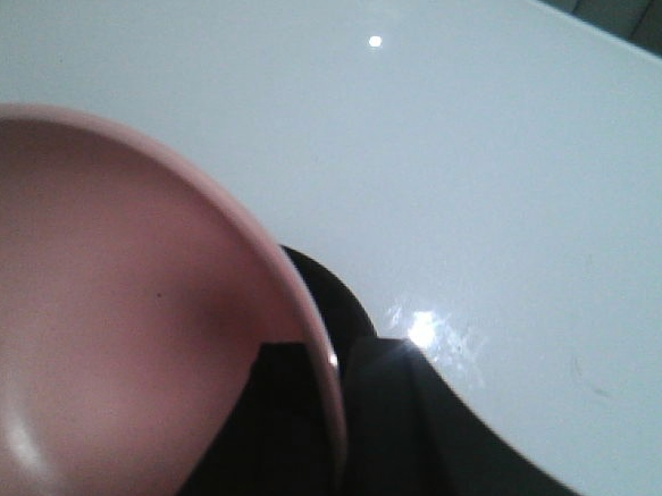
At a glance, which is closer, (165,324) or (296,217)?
(165,324)

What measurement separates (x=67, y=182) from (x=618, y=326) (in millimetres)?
380

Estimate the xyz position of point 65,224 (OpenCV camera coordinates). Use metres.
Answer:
(-0.066, -0.006, 0.139)

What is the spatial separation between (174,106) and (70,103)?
0.090m

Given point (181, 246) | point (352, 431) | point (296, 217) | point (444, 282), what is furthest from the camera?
point (296, 217)

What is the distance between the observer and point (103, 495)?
15.2 centimetres

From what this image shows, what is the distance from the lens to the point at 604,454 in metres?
0.342

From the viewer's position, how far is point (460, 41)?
59.3 centimetres

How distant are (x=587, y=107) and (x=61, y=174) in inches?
20.75

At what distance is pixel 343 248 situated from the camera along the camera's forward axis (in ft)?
1.385

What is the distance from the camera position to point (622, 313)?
1.321 ft

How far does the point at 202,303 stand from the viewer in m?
0.151

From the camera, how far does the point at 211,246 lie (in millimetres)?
143

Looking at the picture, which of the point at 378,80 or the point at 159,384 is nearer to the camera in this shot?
the point at 159,384

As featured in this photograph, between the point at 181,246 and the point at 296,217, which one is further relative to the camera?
the point at 296,217

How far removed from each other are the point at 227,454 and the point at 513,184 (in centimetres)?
43.3

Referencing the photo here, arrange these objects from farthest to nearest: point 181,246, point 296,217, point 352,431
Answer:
point 296,217
point 181,246
point 352,431

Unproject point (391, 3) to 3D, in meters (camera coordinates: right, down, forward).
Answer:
(0.068, -0.276, 0.628)

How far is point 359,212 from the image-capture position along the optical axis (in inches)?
17.46

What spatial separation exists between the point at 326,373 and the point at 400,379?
0.013m

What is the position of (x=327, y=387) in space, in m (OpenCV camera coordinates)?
(-0.001, 0.024, 0.098)

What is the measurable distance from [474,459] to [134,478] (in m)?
0.108

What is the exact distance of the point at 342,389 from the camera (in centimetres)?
10.2
